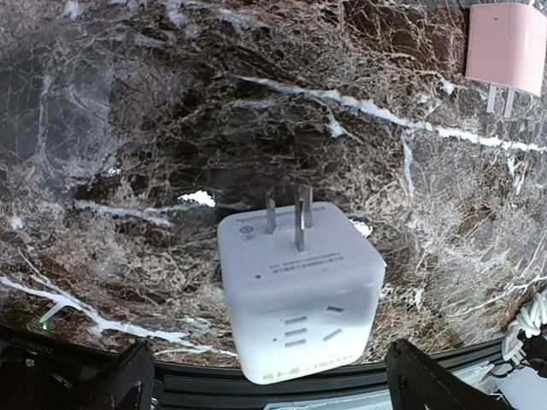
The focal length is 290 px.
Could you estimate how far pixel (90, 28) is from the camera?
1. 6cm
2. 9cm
2. 9cm
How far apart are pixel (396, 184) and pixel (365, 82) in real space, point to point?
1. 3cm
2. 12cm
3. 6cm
3. 6cm
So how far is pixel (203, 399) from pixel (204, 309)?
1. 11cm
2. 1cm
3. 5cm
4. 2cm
1. 11cm
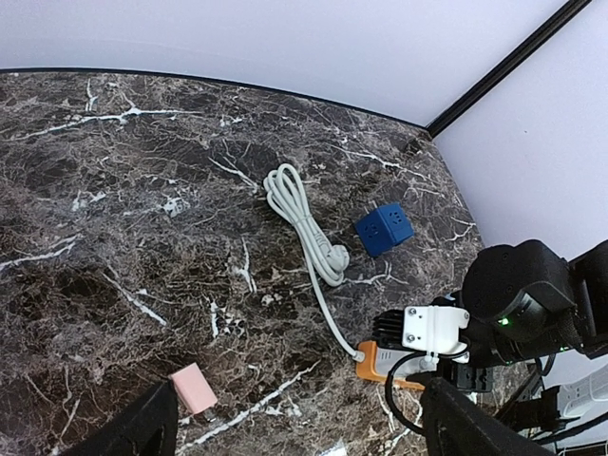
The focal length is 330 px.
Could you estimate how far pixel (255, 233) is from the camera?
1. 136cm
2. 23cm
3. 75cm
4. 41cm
4. 41cm
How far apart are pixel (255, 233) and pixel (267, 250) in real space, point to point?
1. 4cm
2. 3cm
2. 3cm
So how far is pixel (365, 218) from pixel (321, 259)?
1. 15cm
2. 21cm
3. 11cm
3. 11cm
